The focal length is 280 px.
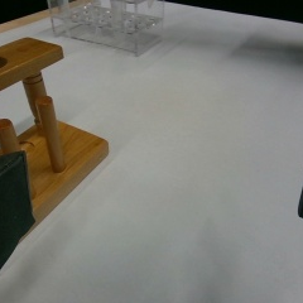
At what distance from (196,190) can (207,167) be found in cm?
2.7

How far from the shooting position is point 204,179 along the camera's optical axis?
213mm

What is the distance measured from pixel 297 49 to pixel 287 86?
0.129 m

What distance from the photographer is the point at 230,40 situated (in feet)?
1.445

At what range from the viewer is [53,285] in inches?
5.85

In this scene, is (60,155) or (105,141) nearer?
(60,155)

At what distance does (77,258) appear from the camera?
6.37 inches

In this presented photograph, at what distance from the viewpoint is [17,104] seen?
0.926 feet

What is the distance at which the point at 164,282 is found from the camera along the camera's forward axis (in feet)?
0.505

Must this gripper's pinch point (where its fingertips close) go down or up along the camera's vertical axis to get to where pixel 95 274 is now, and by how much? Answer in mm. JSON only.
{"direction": "down", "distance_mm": 63}

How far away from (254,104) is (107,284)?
0.235m

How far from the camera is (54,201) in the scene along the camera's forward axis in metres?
0.184

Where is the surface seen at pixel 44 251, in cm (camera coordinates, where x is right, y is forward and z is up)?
(-6.5, 16.3, -6.1)

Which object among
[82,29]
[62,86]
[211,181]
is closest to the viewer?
[211,181]

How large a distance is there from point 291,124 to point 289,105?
0.121ft

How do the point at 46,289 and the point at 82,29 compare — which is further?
the point at 82,29

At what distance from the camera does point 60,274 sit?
6.05 inches

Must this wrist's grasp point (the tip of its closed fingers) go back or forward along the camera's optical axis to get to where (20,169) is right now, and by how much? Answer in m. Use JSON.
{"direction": "back", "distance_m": 0.037}

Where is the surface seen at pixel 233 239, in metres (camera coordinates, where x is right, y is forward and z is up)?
(0.051, 0.176, -0.056)

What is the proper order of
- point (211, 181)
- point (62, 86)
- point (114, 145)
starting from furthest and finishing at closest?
1. point (62, 86)
2. point (114, 145)
3. point (211, 181)

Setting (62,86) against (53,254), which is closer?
(53,254)

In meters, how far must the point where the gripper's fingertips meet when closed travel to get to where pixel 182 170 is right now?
0.108

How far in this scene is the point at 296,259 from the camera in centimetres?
16.7

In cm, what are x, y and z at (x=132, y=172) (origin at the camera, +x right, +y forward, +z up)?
(-1.6, 21.6, -1.6)

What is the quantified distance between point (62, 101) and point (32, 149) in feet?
0.317

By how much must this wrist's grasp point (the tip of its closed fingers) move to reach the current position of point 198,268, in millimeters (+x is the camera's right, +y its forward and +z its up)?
(23, 47, -60)

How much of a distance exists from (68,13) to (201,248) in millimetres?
387
